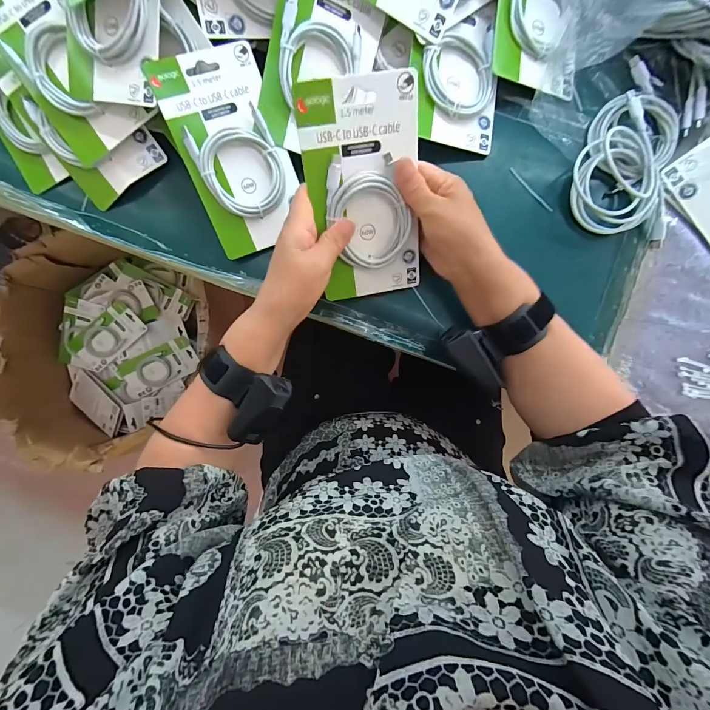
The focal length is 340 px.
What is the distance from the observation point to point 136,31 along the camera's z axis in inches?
12.06

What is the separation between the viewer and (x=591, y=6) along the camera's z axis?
0.339m

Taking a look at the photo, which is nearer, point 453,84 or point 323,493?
point 323,493

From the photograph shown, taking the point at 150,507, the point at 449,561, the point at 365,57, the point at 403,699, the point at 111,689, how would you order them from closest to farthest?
1. the point at 403,699
2. the point at 111,689
3. the point at 449,561
4. the point at 150,507
5. the point at 365,57

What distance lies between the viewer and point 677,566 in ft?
0.633

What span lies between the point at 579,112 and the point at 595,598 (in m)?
0.447

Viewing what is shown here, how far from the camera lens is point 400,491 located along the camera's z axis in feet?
0.957

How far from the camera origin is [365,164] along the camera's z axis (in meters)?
0.298

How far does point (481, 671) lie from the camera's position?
14.5 centimetres

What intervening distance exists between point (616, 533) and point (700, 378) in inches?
9.28

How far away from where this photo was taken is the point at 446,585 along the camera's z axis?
0.204 metres

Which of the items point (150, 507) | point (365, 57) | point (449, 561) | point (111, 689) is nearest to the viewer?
point (111, 689)

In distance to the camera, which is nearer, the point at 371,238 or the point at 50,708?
the point at 50,708

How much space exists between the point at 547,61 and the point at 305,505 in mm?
481

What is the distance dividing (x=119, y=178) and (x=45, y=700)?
434 millimetres

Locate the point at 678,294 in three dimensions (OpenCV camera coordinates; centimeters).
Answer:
(34.3, -6.5, 36.3)

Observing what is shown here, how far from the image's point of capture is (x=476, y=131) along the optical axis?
1.202ft

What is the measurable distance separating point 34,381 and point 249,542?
917 mm

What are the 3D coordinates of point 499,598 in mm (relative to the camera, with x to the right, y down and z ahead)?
(81, 137, 192)

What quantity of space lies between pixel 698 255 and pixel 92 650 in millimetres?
596

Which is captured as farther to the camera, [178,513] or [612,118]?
[612,118]

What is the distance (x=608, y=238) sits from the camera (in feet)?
1.206

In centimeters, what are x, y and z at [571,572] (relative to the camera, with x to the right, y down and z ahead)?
(12.7, 12.8, 20.1)
